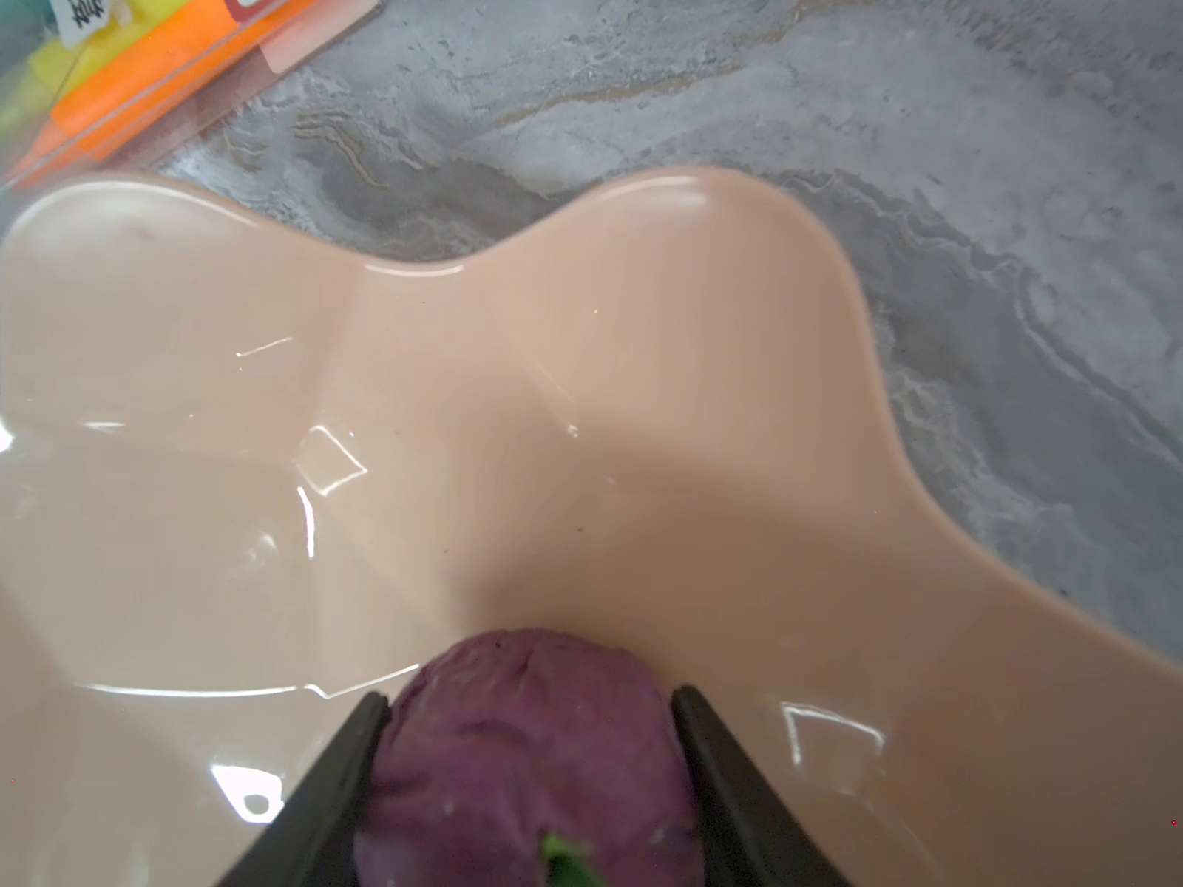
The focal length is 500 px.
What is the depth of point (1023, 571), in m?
0.113
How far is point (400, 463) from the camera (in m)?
0.105
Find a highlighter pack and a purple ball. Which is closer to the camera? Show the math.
Highlighter pack: at (50, 87), depth ≈ 14.7 cm
Purple ball: at (582, 762), depth ≈ 7.2 cm
Comparison: 7.2 < 14.7
Closer: purple ball
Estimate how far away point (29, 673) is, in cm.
10.5
